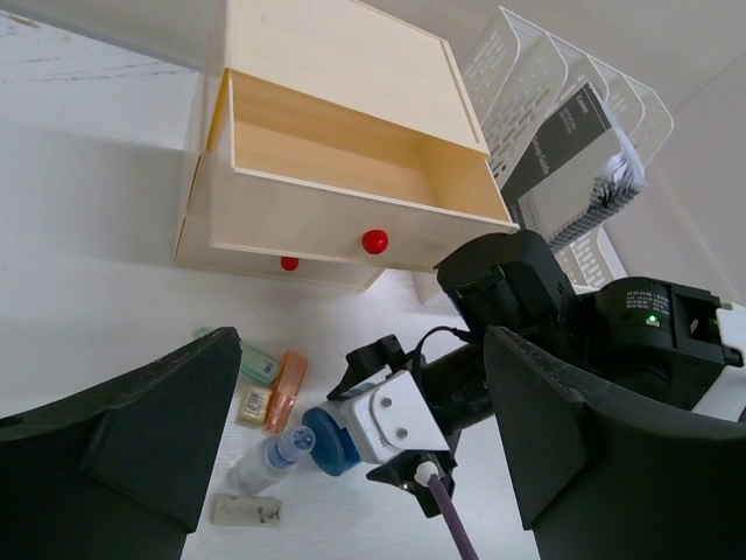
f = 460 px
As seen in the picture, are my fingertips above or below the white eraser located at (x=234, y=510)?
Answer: The fingertips appear above the white eraser located at (x=234, y=510) in the picture.
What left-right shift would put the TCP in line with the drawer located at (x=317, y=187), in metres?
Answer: Probably 0.030 m left.
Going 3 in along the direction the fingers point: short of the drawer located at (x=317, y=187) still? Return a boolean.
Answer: True
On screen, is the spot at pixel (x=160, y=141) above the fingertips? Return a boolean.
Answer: True.
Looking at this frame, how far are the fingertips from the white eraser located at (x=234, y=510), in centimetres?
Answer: The white eraser located at (x=234, y=510) is 30.1 cm away.
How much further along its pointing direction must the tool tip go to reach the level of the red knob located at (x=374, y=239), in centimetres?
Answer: That'd be 15.1 cm.
